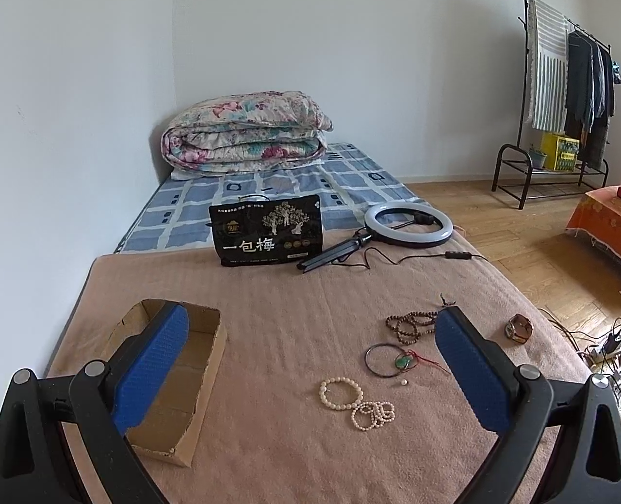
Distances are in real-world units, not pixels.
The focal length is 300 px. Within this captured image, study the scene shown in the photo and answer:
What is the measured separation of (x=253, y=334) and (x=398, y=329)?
0.815ft

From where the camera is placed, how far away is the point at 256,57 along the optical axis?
1392 millimetres

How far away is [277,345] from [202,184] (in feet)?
2.96

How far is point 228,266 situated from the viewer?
26.45 inches

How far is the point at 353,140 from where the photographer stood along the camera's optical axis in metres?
1.77

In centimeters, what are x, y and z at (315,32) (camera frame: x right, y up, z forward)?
(3.2, 123.4, 136.4)

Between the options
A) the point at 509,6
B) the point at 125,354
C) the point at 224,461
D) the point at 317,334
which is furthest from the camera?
the point at 509,6

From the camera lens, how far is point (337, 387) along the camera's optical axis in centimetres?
41.5

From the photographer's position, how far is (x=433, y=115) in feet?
5.77

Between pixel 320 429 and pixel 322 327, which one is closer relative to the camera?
pixel 320 429

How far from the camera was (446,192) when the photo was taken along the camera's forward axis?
6.158ft

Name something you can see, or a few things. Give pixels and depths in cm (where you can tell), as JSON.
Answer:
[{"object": "smaller coiled white bead strand", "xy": [374, 415]}, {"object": "pink blanket", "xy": [288, 313], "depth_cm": 55.1}]

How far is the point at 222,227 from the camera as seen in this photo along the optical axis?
623mm

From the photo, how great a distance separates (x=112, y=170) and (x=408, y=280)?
888mm

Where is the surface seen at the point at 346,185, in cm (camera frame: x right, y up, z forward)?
(13.9, 25.3, 112.4)

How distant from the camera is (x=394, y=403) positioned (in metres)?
0.38

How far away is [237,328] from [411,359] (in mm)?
303

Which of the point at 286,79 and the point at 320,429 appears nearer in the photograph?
the point at 320,429
